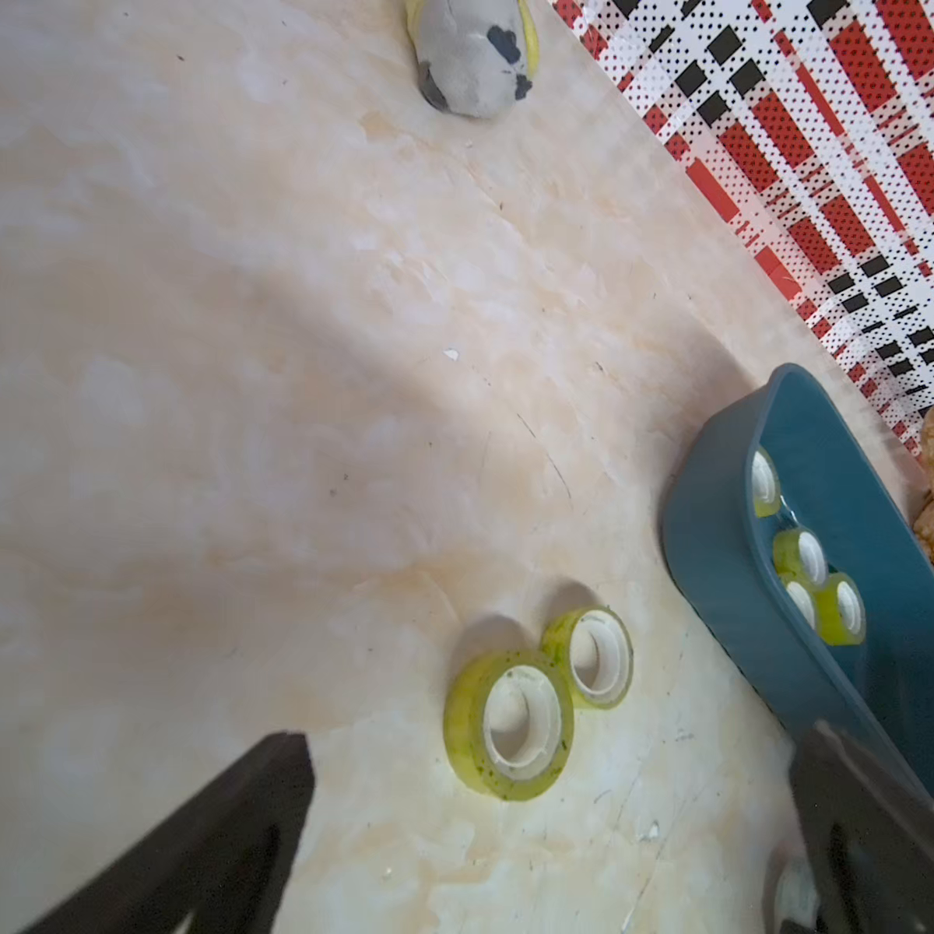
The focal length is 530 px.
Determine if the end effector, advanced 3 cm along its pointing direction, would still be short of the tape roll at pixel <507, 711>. yes
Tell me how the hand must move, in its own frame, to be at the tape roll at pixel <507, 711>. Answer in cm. left by 1.5 cm, down by 8.8 cm, forward by 8.1 cm
